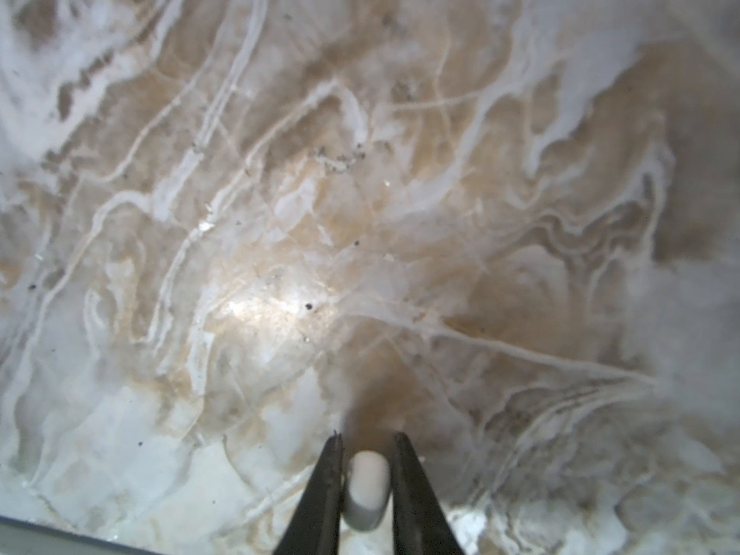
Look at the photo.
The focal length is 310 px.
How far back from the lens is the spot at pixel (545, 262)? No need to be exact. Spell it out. seventy-seven millimetres
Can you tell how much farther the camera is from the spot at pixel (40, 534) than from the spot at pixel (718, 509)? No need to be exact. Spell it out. fifty-eight millimetres
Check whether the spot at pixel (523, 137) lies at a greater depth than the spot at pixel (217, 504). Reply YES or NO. NO
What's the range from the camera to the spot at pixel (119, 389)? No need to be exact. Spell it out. one hundred eight millimetres
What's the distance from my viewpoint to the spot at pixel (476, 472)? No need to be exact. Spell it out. ninety-five millimetres
